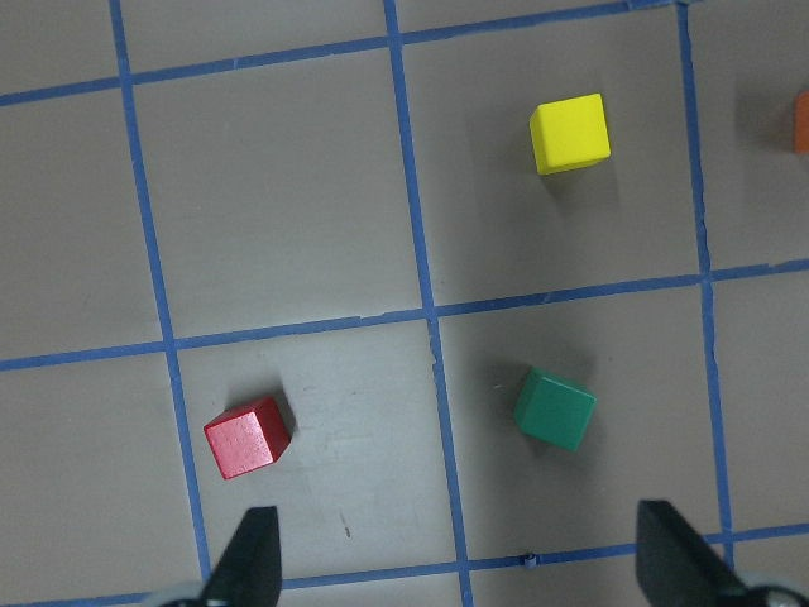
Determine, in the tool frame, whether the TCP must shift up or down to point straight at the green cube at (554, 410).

In the tool frame, pointing straight at the green cube at (554, 410) requires the gripper to move down.

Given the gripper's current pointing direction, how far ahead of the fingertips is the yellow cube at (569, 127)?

I'd say 31.3 centimeters.

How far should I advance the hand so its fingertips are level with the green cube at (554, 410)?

30.7 centimeters from the fingertips.

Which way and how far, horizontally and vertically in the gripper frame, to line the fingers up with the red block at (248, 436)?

In the tool frame, pointing the fingers straight at the red block at (248, 436) calls for a shift of 14.7 centimeters left and 8.8 centimeters down.

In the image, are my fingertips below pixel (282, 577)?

No.

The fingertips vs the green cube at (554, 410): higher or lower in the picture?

The fingertips are lower in the picture.

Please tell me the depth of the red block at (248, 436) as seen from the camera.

Somewhere near 48.6 centimeters.

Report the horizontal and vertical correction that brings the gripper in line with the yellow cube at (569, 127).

11.0 centimeters right and 16.1 centimeters up should do it.

